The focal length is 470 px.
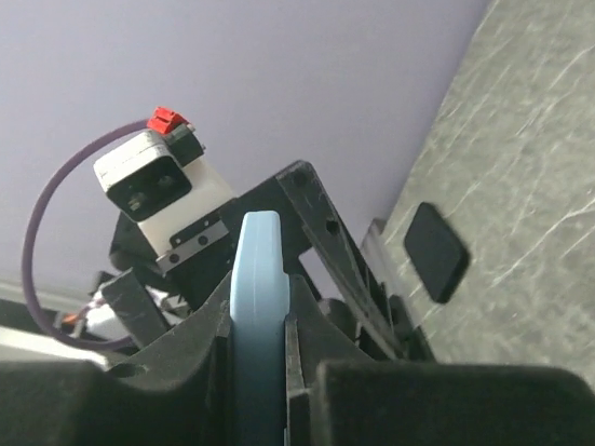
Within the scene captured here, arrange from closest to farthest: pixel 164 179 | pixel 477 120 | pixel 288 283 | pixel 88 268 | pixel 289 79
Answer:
pixel 288 283, pixel 164 179, pixel 477 120, pixel 289 79, pixel 88 268

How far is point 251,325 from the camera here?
10.1 centimetres

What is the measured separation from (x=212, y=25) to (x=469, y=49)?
1.201 ft

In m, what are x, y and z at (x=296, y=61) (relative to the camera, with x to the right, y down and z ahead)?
(-0.002, -0.242, 0.699)

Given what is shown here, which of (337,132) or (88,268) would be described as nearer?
(337,132)

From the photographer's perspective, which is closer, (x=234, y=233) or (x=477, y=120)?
(x=234, y=233)

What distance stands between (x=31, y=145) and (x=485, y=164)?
66.8cm

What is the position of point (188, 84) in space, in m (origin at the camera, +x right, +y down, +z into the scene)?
(-0.166, -0.209, 0.705)

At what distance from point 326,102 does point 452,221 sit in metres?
0.280

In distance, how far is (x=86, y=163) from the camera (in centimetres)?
74.7

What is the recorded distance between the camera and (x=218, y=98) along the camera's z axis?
0.718 meters

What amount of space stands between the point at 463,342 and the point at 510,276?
0.090 meters

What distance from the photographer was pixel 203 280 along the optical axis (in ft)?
0.938

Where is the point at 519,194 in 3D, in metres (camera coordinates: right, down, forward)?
(0.222, -0.028, 0.472)

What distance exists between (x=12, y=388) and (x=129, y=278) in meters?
0.235

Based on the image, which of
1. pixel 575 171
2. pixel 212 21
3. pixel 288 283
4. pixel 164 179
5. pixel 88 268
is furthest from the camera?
pixel 88 268

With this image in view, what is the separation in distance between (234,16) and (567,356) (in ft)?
1.914

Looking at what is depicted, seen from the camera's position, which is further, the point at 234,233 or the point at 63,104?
the point at 63,104

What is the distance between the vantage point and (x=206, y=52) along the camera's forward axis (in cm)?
68.6

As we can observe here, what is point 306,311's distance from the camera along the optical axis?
107 mm

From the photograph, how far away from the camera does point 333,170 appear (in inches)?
30.75

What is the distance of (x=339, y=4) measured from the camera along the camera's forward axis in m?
0.669

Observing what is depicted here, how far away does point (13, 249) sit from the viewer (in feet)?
2.668
